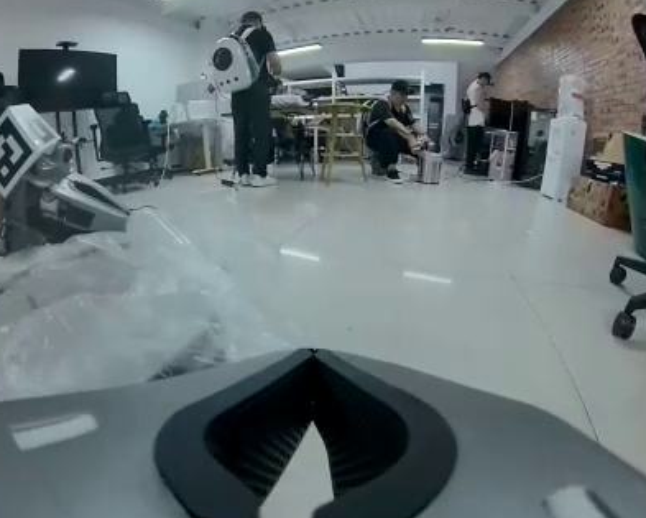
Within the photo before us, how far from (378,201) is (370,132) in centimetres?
127.0

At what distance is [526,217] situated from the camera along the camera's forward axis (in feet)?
4.30

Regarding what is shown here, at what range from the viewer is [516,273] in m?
0.70

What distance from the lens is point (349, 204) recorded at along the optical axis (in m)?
1.50

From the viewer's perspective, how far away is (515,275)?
695mm

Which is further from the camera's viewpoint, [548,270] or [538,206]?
[538,206]

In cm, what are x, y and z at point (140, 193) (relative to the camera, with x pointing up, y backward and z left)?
(60.6, -202.4, 176.8)

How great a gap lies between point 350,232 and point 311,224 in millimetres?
203

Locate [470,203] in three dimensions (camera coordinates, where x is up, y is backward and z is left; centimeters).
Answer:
(38.8, -162.0, -107.4)

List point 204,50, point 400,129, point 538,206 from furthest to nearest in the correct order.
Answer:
point 204,50, point 400,129, point 538,206

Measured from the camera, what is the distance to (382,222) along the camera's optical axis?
3.812ft

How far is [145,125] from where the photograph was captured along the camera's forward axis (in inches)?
96.40

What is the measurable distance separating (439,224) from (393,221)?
0.758ft

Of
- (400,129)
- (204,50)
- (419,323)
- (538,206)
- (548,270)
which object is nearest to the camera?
(419,323)

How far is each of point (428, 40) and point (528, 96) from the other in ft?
7.03

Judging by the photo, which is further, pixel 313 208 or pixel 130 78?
pixel 130 78

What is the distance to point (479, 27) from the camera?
304.7 centimetres

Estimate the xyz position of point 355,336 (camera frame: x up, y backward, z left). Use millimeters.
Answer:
(-157, -494, -66)

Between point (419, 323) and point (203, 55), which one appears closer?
point (419, 323)

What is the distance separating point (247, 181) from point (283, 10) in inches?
149.63

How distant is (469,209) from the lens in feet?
4.74

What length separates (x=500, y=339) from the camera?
45.9cm

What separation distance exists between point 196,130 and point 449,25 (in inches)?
198.52
